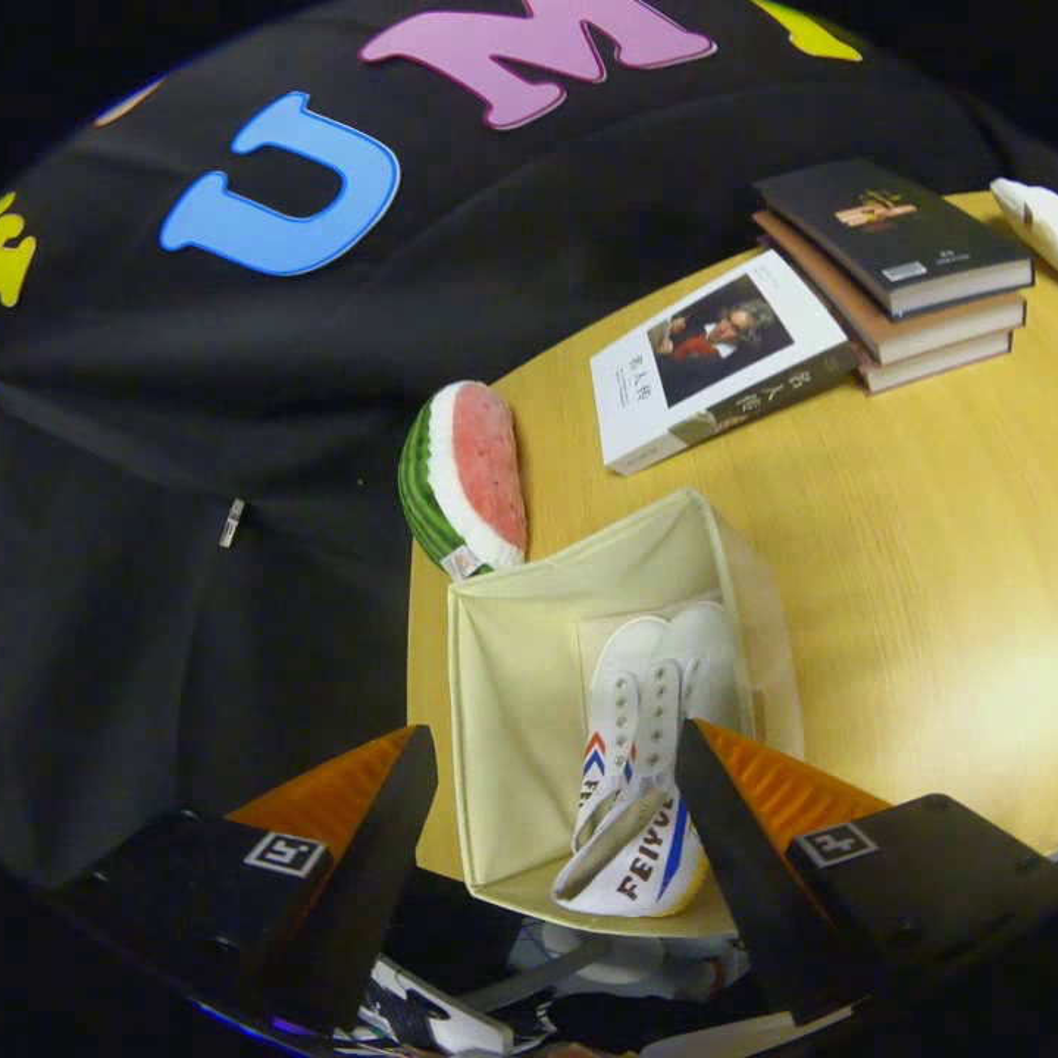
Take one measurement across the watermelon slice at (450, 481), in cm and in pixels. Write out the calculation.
Real size ~ 14.2 cm
Opposite edges: (398, 488), (518, 473)
Apparent size = sqrt((518 - 398)**2 + (488 - 473)**2) = 121 px
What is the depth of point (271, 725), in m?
0.77
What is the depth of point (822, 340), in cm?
31.4
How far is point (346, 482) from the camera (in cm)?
97.1
